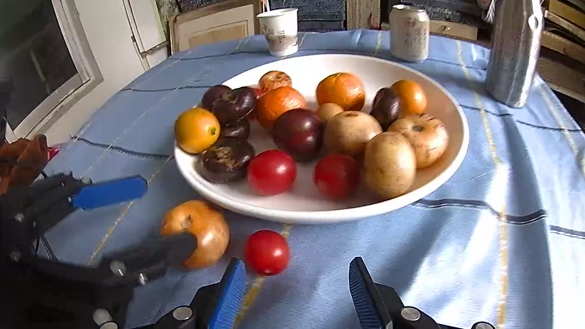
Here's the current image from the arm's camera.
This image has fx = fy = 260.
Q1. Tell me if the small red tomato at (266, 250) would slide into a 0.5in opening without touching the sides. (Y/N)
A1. N

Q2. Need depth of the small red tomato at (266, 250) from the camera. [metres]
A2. 0.144m

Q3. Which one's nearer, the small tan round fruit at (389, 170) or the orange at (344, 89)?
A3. the small tan round fruit

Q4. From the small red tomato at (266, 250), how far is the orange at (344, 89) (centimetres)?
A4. 15.5cm

